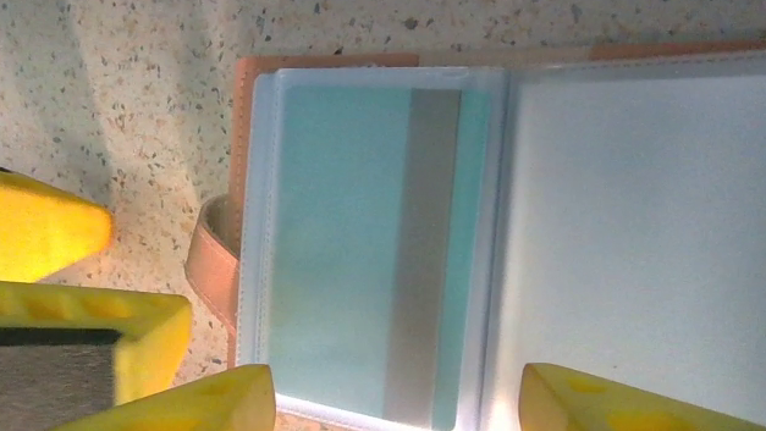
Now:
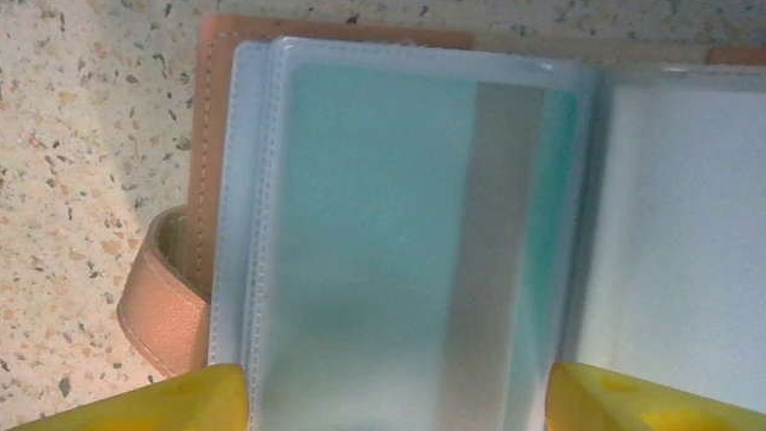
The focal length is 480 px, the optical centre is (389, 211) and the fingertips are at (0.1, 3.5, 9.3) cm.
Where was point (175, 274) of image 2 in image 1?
[220, 243]
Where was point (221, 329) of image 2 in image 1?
[246, 279]
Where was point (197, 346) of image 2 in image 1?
[233, 290]
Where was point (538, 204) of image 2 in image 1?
[462, 181]
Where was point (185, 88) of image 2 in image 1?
[231, 110]
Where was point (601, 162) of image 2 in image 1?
[512, 146]
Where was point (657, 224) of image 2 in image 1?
[555, 191]
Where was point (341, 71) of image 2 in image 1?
[317, 90]
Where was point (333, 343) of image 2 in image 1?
[317, 290]
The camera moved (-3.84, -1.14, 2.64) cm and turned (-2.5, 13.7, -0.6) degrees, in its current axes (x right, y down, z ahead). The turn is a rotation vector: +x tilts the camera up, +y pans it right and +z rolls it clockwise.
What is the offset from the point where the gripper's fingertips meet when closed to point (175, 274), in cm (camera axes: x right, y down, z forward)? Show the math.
In image 1: (220, 243)
Lens distortion: small
Corrected for the turn = (220, 243) rotated by (2.5, -13.7, 0.6) degrees = (76, 222)
Parallax in x = 76 - 175 = -99 px
Pixels from centre = 76 - 389 = -313 px
Depth = (focal length × move right - pixels from centre × move ahead) / parallax = (480 × (-3.84) - (-313) × 2.64) / (-99) = (-1843.2 - (-826.32)) / (-99) = -1016.88 / (-99) = 10.3 cm
Right of the camera = (x - centre x) × depth / focal length = (175 - 389) × 10.3 / 480 = -4.6 cm
Down from the camera = (y - centre y) × depth / focal length = (274 - 211) × 10.3 / 480 = 1.4 cm
From the fingertips = (right, down, depth) - fingertips = (-4.6, 1.4, 10.3) - (0.1, 3.5, 9.3) = (-4.7, -2.1, 1.0) cm
Would closing now pinch that exact spot? no
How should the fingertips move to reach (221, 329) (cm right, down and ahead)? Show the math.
In image 1: (246, 279)
Lens distortion: small
Corrected for the turn = (246, 279) rotated by (2.5, -13.7, 0.6) degrees = (109, 262)
Parallax in x = 109 - 221 = -112 px
Pixels from centre = 109 - 389 = -280 px
Depth = (focal length × move right - pixels from centre × move ahead) / parallax = (480 × (-3.84) - (-280) × 2.64) / (-112) = (-1843.2 - (-739.2)) / (-112) = -1104 / (-112) = 9.9 cm
Right of the camera = (x - centre x) × depth / focal length = (221 - 389) × 9.9 / 480 = -3.5 cm
Down from the camera = (y - centre y) × depth / focal length = (329 - 211) × 9.9 / 480 = 2.4 cm
From the fingertips = (right, down, depth) - fingertips = (-3.5, 2.4, 9.9) - (0.1, 3.5, 9.3) = (-3.6, -1.1, 0.6) cm
Would closing now pinch that exact spot? maybe
